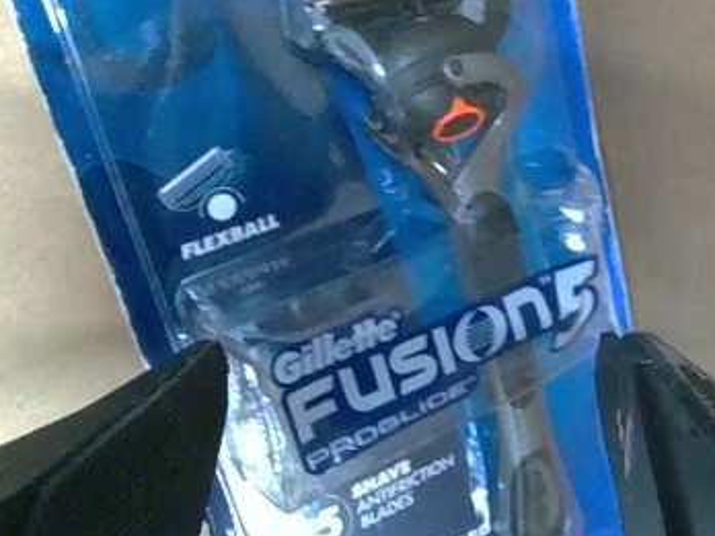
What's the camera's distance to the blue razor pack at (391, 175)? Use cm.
17cm
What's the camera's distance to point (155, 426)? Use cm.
11cm
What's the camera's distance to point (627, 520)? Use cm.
13cm
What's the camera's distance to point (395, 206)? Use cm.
17cm
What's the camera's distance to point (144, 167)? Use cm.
16cm
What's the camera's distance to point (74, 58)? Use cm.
15cm
